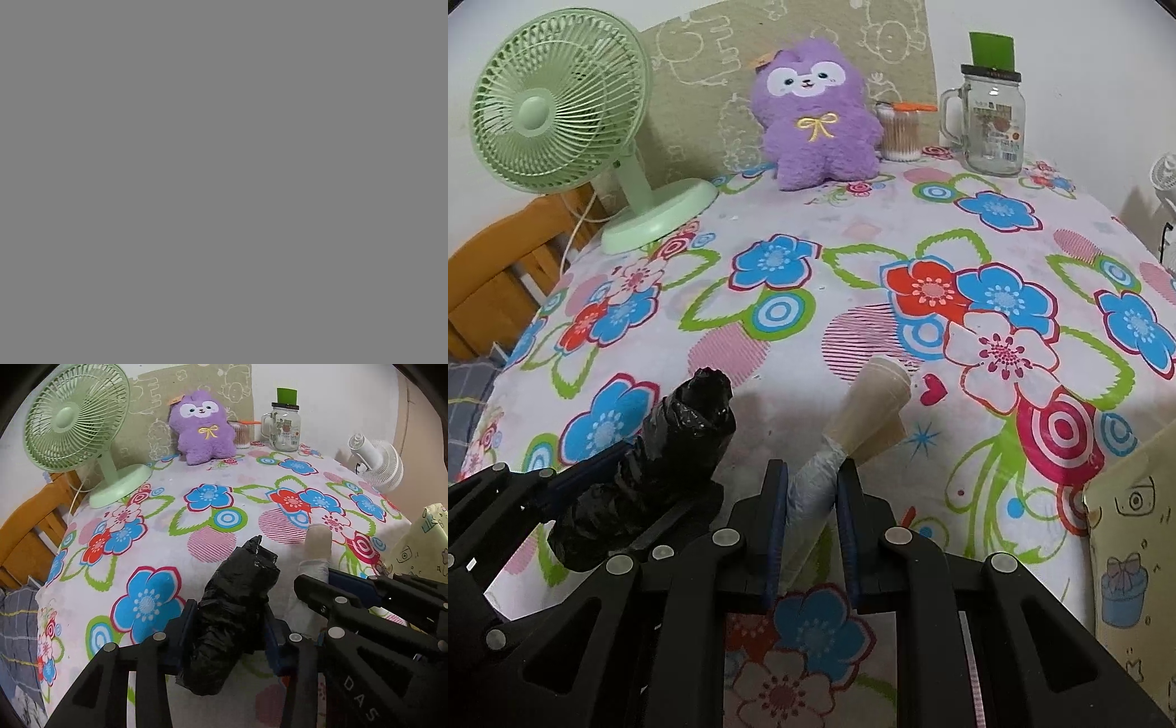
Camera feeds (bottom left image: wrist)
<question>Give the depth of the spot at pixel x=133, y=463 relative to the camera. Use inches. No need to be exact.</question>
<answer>The depth is 15 inches.</answer>
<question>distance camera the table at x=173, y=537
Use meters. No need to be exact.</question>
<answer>Around 0.20 meters.</answer>
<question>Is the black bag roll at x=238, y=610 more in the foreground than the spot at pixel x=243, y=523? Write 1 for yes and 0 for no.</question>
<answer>1</answer>
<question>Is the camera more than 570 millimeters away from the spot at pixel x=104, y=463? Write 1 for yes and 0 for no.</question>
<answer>0</answer>
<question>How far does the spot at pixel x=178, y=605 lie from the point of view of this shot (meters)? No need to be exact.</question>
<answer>It's roughly 0.15 meters from the lens.</answer>
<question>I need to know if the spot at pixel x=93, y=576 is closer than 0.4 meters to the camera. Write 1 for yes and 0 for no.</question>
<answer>1</answer>
